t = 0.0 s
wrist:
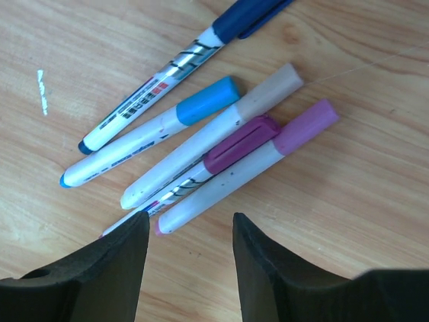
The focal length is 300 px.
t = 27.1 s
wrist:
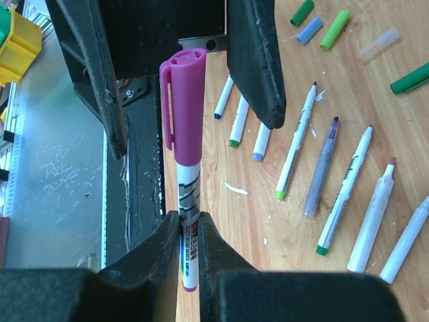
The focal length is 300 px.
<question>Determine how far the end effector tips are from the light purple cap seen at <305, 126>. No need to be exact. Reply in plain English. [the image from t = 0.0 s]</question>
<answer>It's 7 cm.</answer>
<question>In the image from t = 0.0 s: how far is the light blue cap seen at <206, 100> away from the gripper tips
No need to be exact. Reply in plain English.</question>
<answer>Estimated at 6 cm.</answer>
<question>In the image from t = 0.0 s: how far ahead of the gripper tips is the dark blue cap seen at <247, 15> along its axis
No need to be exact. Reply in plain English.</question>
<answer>It's 5 cm.</answer>
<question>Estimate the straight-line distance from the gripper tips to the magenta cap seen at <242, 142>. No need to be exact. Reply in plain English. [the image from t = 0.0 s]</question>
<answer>That's about 5 cm.</answer>
